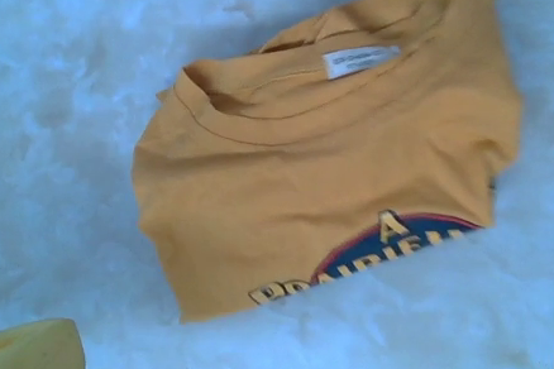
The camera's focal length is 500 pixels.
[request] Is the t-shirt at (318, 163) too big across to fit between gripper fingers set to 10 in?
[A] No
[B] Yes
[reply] [A]
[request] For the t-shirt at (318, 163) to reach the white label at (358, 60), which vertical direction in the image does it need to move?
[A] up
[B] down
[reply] [A]
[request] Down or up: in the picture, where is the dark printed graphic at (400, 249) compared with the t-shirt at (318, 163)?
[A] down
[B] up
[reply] [A]
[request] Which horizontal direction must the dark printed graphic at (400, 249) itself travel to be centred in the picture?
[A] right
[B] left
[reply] [B]
